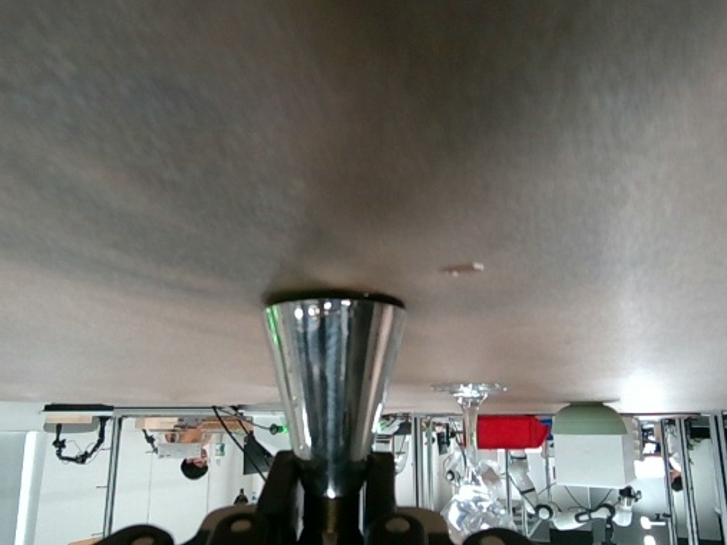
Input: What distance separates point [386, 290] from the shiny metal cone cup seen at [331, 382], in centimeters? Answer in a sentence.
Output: The real-world distance between point [386, 290] and the shiny metal cone cup seen at [331, 382] is approximately 2.7 centimeters.
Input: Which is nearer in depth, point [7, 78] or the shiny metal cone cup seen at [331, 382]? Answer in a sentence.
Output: Of the shiny metal cone cup seen at [331, 382] and point [7, 78], the one nearer the lens is point [7, 78].
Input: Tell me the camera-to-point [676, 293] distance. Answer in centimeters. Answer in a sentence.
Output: The z-distance from the camera to point [676, 293] is 14.4 centimeters.
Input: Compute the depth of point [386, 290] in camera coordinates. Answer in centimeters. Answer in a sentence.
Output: The distance between the lens and point [386, 290] is 13.8 centimeters.
